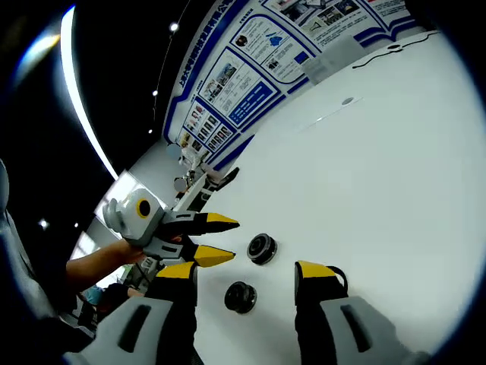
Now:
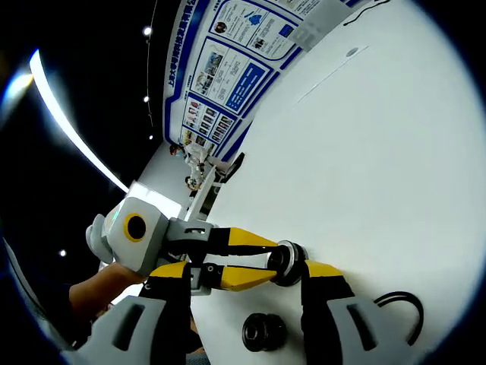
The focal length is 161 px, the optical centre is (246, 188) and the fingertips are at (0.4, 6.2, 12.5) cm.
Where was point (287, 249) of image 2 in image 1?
[264, 239]
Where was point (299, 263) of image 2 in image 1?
[269, 252]
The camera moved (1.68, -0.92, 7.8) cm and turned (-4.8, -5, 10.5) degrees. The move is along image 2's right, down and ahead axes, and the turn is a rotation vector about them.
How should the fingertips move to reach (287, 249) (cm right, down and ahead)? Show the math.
Match in image 1: (264, 239)
Lens distortion: small
With the camera's turn undone = (264, 239) rotated by (4.8, 5, -10.5) degrees = (286, 220)
Disparity in y = 220 - 249 = -29 px
Pixels from centre = 220 - 188 = 32 px
Depth = (focal length × move down - pixels from centre × move ahead) / disparity = (161 × (-0.92) - 32 × 7.8) / (-29) = (-148.12 - 249.6) / (-29) = -397.72 / (-29) = 13.7 cm
Right of the camera ≈ 3.8 cm
Down from the camera ≈ 5.6 cm
From the fingertips = (right, down, depth) - fingertips = (3.8, 5.6, 13.7) - (0.4, 6.2, 12.5) = (3.4, -0.6, 1.2) cm
If I closed now, would that point be between the fingertips? maybe
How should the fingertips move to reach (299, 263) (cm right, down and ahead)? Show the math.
Match in image 1: (269, 252)
Lens distortion: too large to triangulate
Depth by eye ≈ 11.9 cm
Right of the camera ≈ 4.5 cm
Down from the camera ≈ 6.3 cm
From the fingertips = (right, down, depth) - fingertips = (4.5, 6.3, 11.9) - (0.4, 6.2, 12.5) = (4.1, 0.1, -0.6) cm
If I closed now, would that point be between the fingertips? maybe
